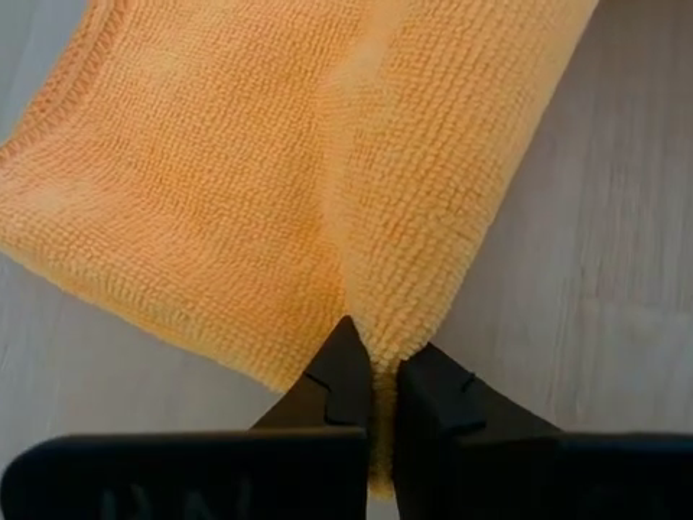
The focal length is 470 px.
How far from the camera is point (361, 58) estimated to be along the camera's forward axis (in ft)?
0.38

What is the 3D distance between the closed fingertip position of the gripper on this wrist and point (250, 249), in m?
0.04

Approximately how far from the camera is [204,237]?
0.13 metres

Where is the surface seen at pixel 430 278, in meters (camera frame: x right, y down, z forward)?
(0.017, 0.004, 0.094)

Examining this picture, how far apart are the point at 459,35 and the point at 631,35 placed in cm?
6.4

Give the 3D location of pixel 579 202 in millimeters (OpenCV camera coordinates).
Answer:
(59, -15, 121)

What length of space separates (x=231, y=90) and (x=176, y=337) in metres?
0.07

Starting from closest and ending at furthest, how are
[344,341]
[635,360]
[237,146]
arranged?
[344,341] → [635,360] → [237,146]

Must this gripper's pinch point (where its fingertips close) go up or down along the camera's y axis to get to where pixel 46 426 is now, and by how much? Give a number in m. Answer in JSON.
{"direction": "down", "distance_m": 0.027}

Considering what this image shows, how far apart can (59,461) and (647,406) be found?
0.391ft

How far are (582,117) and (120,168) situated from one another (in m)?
0.13

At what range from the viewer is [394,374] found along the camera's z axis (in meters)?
0.08

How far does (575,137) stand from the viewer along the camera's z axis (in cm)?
12.5

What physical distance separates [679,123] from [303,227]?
10.0 centimetres

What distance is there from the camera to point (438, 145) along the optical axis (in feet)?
0.32

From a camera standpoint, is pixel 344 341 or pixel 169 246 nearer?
pixel 344 341

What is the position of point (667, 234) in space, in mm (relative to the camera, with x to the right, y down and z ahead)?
(78, -6, 117)

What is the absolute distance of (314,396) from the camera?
68mm

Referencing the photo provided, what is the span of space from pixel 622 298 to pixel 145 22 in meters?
0.16

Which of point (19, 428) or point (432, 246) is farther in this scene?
point (19, 428)

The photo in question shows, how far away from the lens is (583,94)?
0.418 ft

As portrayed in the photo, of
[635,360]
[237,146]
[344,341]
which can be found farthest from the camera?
[237,146]

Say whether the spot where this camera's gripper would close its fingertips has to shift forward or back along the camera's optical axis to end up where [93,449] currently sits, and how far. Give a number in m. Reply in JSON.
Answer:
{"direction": "back", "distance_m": 0.076}

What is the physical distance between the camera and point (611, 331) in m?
0.11

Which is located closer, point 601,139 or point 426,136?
point 426,136

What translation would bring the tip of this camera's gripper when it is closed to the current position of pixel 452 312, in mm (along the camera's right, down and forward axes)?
(21, -7, 11)

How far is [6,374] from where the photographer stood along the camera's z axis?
13.4 centimetres
